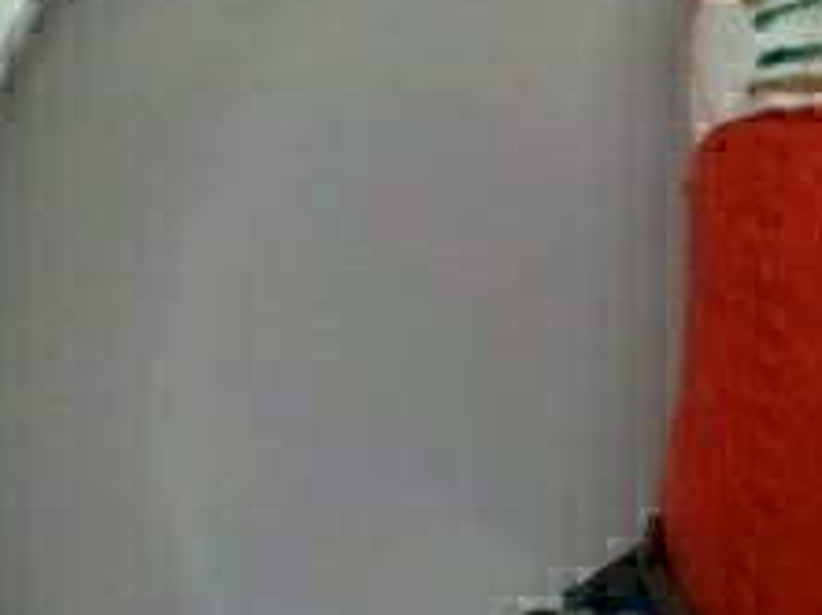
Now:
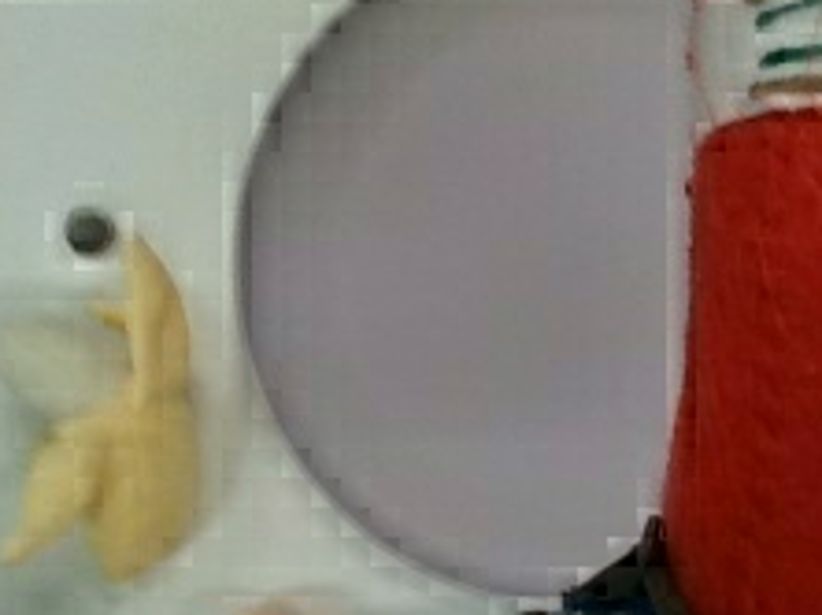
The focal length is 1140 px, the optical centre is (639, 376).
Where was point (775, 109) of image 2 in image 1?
moved
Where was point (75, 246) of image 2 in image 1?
out of view
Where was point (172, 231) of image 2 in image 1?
out of view
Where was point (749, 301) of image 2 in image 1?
moved
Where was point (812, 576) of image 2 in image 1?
moved
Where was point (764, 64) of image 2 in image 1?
moved
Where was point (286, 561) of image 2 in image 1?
out of view
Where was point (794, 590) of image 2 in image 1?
moved
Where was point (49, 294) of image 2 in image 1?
out of view
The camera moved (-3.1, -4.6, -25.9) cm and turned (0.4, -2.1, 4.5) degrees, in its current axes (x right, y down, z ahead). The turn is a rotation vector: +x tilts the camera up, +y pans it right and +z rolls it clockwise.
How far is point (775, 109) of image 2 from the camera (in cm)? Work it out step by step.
Same point in image 1: it moved, so can't triangulate
Depth by eye ≈ 13.9 cm
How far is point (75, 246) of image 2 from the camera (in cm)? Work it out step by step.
Same point in image 1: out of view, so can't triangulate
Depth by eye ≈ 41.6 cm
